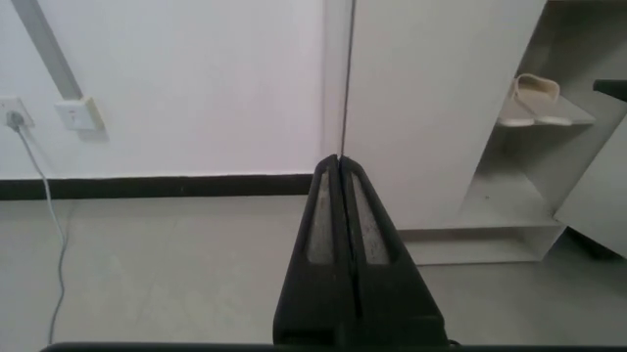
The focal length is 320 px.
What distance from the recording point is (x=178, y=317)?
1.767ft

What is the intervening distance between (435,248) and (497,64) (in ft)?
1.276

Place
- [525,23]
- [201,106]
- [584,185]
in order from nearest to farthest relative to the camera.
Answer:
[525,23], [584,185], [201,106]

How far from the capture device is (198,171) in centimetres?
70.5

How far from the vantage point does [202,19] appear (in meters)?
0.526

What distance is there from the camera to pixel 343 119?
0.399 m

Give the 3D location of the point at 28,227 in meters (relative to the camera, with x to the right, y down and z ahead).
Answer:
(-0.604, 0.097, 0.669)

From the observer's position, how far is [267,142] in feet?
2.212

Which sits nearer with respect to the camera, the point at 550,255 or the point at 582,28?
the point at 582,28

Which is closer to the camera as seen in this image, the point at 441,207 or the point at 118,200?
the point at 441,207

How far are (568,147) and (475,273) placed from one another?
0.283 m

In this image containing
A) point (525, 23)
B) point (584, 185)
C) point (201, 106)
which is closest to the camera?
point (525, 23)

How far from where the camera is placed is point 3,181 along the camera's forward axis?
2.246ft

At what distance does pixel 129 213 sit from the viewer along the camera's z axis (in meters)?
0.698

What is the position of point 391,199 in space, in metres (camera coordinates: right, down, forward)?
(0.127, 0.028, 0.495)

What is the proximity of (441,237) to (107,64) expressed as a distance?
720 mm

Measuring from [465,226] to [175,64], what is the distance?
595 mm

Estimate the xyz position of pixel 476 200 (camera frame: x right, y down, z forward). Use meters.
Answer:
(0.315, 0.036, 0.592)

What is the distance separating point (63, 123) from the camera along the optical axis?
61.8 cm

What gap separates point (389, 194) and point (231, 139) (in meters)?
0.355

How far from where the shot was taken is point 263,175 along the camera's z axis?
0.717m

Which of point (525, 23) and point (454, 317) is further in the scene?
point (454, 317)

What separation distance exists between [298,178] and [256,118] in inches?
6.67
